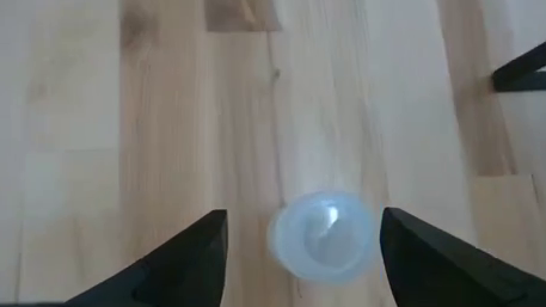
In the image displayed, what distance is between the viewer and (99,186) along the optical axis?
182mm

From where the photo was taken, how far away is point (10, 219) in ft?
0.571

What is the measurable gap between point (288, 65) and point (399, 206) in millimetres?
93

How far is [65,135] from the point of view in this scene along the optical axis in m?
0.185

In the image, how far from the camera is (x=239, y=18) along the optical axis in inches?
8.21

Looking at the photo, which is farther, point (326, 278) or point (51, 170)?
point (51, 170)

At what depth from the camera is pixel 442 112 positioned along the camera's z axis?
0.695 feet

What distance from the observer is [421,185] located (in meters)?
0.201

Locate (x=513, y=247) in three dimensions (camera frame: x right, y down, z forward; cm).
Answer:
(12.5, 4.9, 20.1)

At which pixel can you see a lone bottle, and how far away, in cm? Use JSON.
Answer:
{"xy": [321, 235], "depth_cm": 12.9}

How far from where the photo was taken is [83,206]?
17.9 centimetres

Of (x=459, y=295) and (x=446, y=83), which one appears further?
(x=446, y=83)

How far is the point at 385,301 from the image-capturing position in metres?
0.187

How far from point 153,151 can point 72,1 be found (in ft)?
0.295

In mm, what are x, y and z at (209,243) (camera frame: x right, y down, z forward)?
(-13, 19, 82)

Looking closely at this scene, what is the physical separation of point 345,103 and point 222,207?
84mm

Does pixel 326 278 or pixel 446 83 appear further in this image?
pixel 446 83

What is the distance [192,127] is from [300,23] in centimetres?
8.2
